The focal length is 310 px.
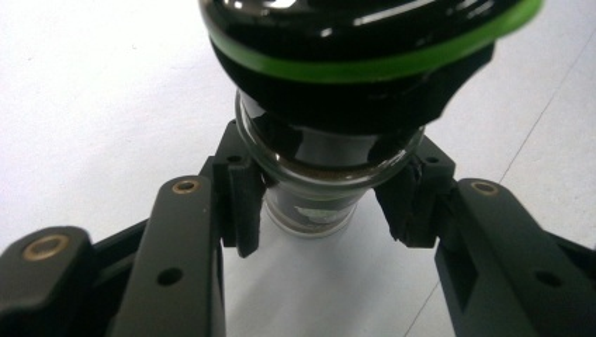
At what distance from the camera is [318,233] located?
0.412 feet

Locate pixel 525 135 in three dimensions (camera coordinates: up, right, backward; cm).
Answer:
(1.7, 11.4, -15.2)

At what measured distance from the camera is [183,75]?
0.529ft

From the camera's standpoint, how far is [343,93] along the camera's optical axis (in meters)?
0.039

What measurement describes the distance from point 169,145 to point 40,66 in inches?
3.46

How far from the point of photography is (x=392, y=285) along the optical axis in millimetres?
126

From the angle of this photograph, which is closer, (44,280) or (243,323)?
(44,280)

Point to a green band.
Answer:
(394,66)

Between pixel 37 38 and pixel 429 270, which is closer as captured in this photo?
pixel 429 270

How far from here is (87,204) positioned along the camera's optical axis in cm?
13.6

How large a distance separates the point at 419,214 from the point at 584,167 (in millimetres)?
135

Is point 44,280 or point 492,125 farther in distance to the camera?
point 492,125

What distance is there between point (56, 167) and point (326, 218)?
13.1 cm

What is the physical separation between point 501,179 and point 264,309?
12.3 cm

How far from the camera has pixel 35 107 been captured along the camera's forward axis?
6.00 inches

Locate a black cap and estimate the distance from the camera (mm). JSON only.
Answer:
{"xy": [352, 42], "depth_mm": 34}

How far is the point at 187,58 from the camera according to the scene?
165mm

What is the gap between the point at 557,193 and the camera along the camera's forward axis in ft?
0.464

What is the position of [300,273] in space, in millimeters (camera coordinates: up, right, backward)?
(-44, 1, -127)
